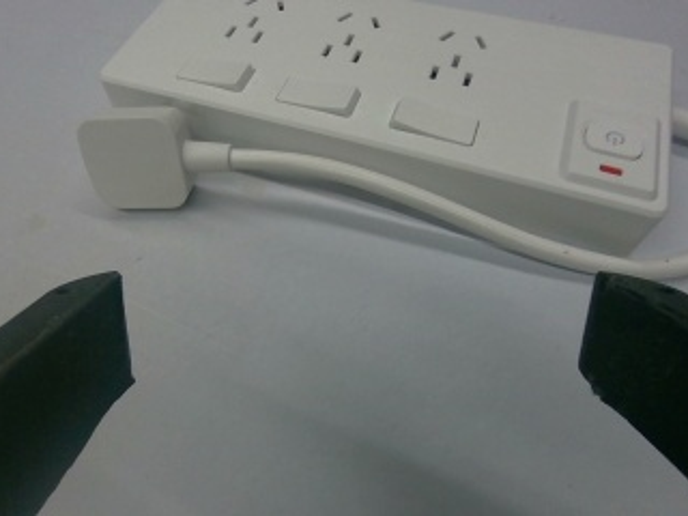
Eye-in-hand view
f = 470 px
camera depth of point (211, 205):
180mm
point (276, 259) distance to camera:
168mm
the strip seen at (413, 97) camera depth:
174mm
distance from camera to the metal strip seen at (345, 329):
No metal strip visible
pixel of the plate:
No plate in view
